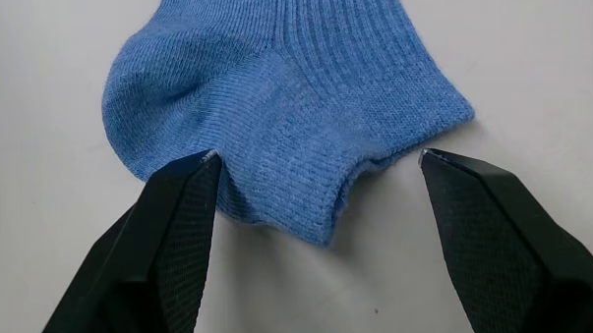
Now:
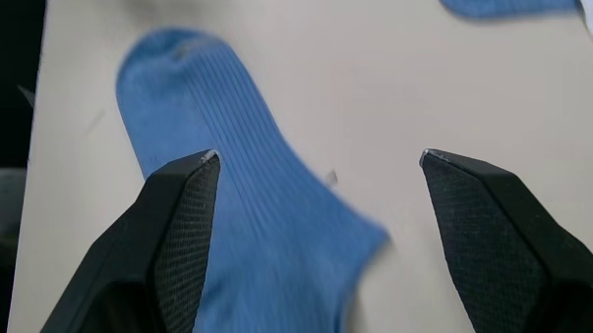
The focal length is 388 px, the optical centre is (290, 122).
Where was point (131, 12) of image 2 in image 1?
out of view
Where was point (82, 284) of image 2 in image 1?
on the gripper
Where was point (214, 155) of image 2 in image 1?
on the gripper
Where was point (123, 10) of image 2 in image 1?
out of view
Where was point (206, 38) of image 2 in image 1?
out of view
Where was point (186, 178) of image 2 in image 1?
on the gripper
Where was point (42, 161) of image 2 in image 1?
out of view
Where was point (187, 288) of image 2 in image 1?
on the gripper
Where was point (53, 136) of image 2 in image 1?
out of view
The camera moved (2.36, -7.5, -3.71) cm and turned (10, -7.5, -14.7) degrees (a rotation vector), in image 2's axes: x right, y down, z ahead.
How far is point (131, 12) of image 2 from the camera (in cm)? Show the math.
Match in image 1: out of view, so can't triangulate
Depth by eye ≈ 29.1 cm
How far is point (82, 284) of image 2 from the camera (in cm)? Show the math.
Match in image 1: it moves with the camera, so can't triangulate
Depth by eye ≈ 5.9 cm
